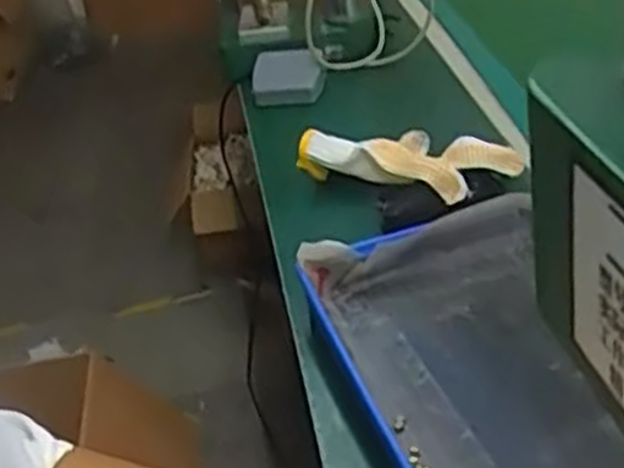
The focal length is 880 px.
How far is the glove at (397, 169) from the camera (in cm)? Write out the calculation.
Opposite edges: (297, 148), (520, 174)
Actual size ≈ 20.3 cm
Size in pixels = √((520 − 297)² + (174 − 148)²) = 225 px
Distance = focal length × actual size ÷ size in pixels = 880 × 20.3 ÷ 225 = 79.4 cm
